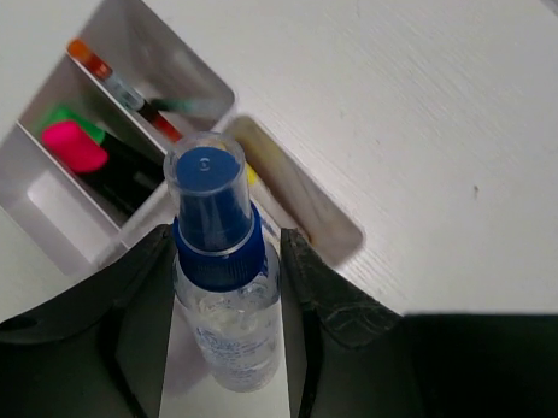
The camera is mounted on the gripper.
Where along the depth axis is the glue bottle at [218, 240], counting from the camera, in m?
0.121 meters
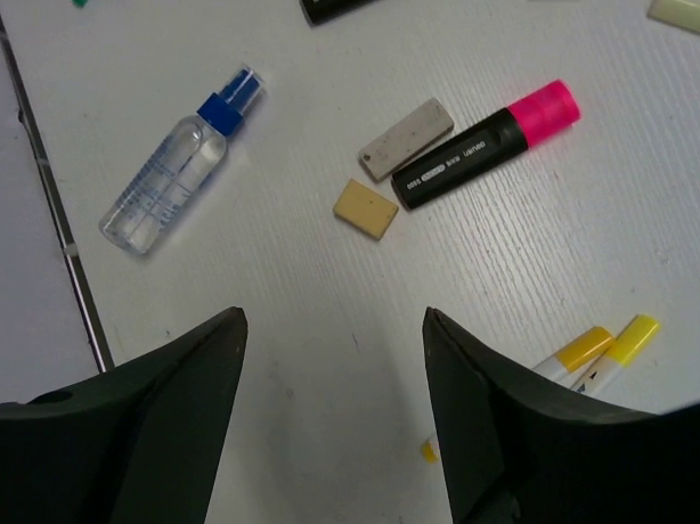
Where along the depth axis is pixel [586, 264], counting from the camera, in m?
0.248 meters
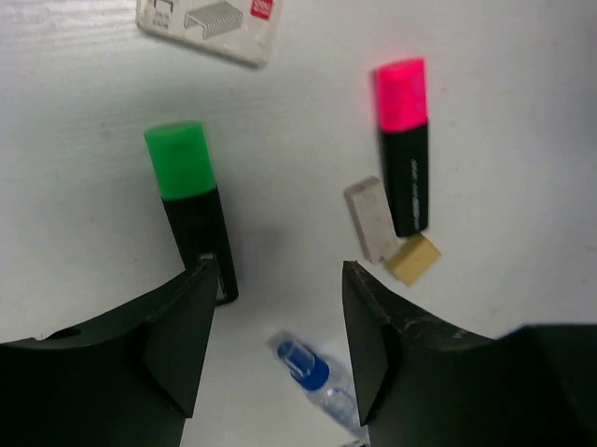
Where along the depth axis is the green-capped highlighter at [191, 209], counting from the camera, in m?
0.180 meters
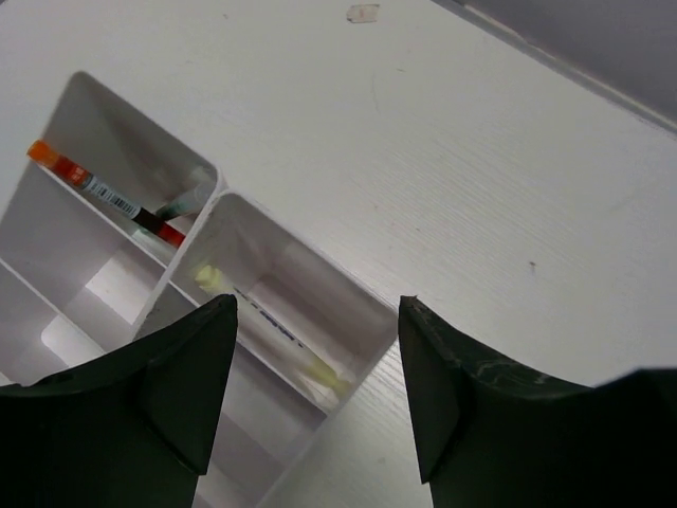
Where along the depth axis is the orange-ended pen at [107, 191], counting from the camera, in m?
0.222 meters
